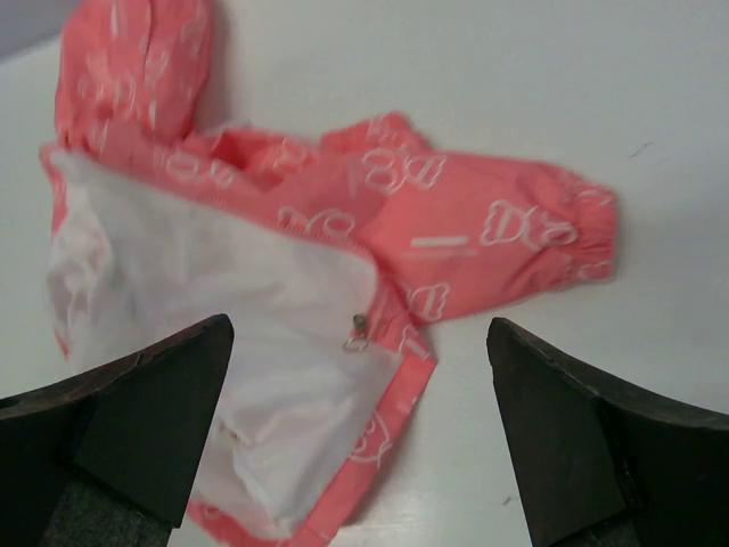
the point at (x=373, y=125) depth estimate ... 0.399 m
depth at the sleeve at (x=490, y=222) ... 0.317 m
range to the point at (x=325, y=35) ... 0.456 m
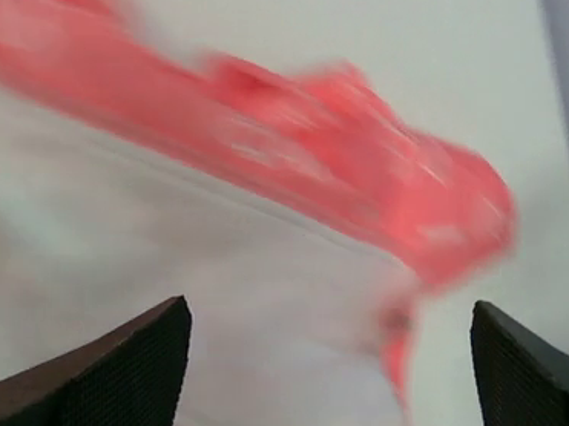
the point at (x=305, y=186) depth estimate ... 0.417 m
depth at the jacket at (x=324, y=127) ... 0.431 m
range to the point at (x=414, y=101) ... 0.507 m
